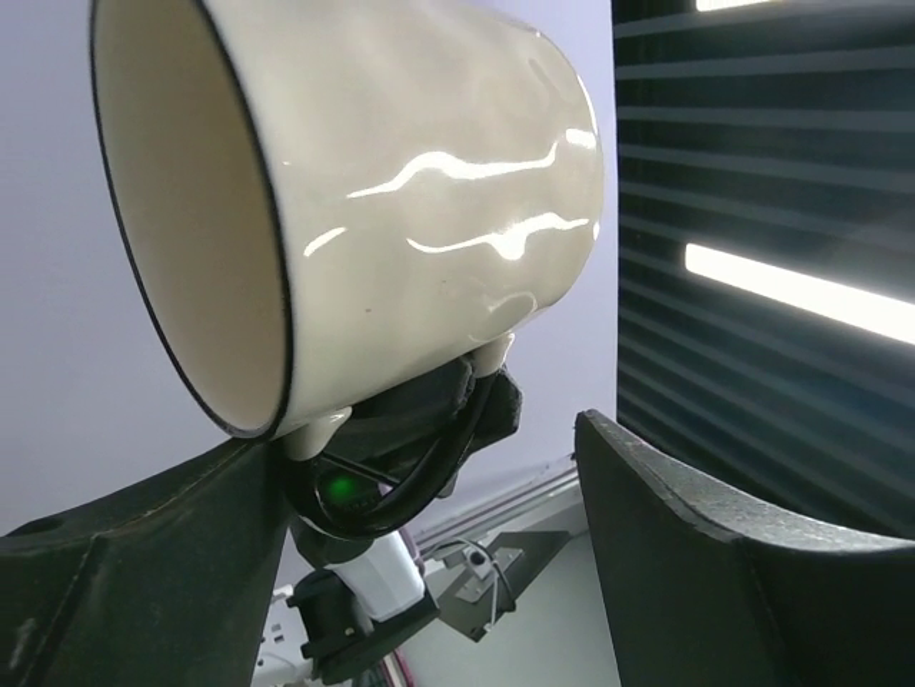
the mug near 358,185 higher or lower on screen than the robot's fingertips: higher
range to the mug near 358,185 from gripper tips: 79 millimeters
